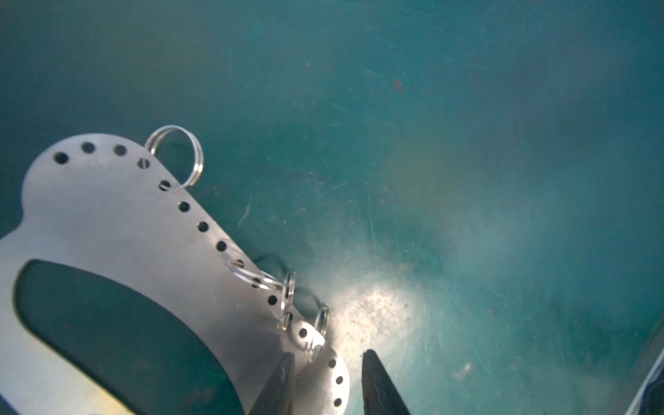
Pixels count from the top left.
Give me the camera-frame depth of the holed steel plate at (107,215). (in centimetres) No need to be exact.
About 8 cm.

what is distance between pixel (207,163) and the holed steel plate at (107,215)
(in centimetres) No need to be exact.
About 4 cm.

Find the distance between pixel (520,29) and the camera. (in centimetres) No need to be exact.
About 18 cm.

